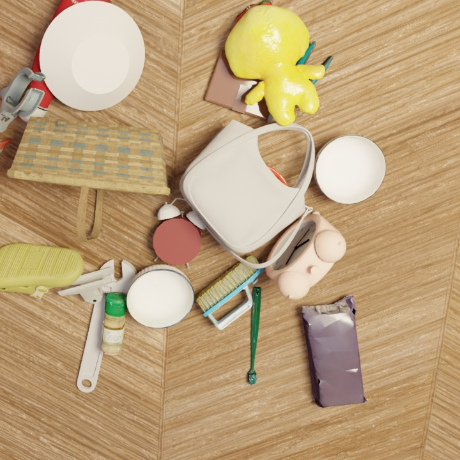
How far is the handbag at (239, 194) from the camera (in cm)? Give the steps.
Opposite edges: (247, 125), (247, 265)
Actual size ≈ 22.5 cm
Apparent size = 265 - 125 = 140 px
Focal length ≈ 590 px
Depth = focal length × actual size / apparent size = 590 × 22.5 / 140 = 94.8 cm
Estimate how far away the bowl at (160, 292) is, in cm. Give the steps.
Opposite edges: (126, 296), (194, 296)
Actual size ≈ 12.0 cm
Apparent size = 194 - 126 = 68 px
Depth = focal length × actual size / apparent size = 590 × 12.0 / 68 = 104.1 cm
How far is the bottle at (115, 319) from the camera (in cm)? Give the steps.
Opposite edges: (116, 291), (111, 355)
Actual size ≈ 11.4 cm
Apparent size = √((116 - 111)² + (355 - 291)²) = 64 px
Depth = focal length × actual size / apparent size = 590 × 11.4 / 64 = 105.1 cm
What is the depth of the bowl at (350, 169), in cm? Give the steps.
Opposite edges: (314, 169), (386, 169)
Actual size ≈ 11.9 cm
Apparent size = 386 - 314 = 72 px
Depth = focal length × actual size / apparent size = 590 × 11.9 / 72 = 97.5 cm
